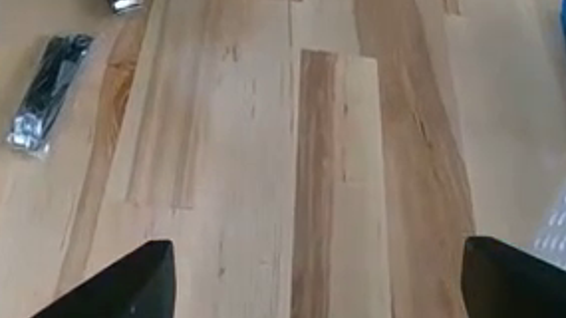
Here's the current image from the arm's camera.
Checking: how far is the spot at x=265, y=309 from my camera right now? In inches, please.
about 10.7 in
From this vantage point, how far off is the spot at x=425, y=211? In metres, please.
about 0.313 m
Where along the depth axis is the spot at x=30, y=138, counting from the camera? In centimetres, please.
about 29.4 cm
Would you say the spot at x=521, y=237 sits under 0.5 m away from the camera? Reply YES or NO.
YES
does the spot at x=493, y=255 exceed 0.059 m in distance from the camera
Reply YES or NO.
YES
